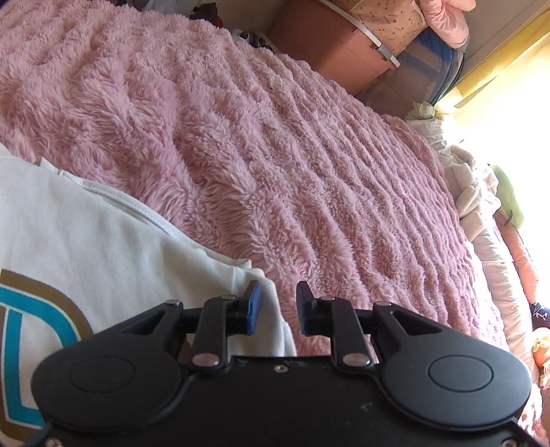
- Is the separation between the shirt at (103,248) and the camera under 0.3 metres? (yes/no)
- Yes
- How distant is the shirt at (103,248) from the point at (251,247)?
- Approx. 0.121 metres
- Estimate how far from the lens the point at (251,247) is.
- Approx. 0.217 metres
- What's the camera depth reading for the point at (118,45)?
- Approx. 0.238 metres
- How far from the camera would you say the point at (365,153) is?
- Approx. 0.531 metres
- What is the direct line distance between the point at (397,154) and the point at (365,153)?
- Approx. 0.252 metres
